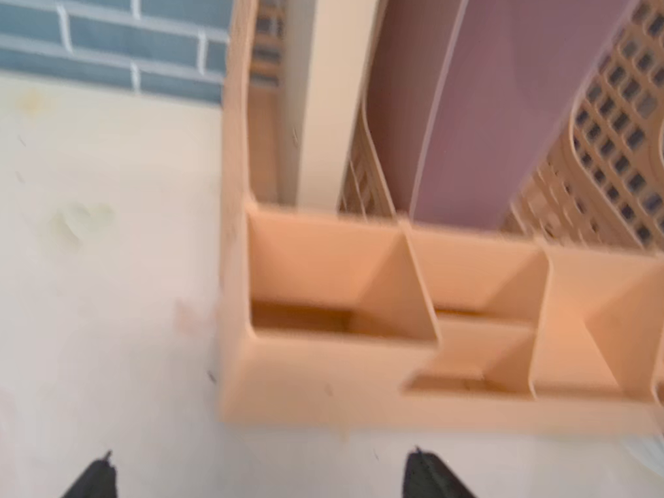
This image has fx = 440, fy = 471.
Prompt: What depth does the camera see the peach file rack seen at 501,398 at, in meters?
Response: 0.254 meters

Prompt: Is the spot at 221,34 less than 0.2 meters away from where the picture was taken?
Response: no

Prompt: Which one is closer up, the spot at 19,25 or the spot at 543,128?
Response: the spot at 543,128

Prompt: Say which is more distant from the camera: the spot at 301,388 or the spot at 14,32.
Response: the spot at 14,32

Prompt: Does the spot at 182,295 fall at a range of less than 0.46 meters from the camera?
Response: yes

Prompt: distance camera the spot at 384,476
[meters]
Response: 0.256 meters

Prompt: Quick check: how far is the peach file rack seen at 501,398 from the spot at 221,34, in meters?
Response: 0.347 meters

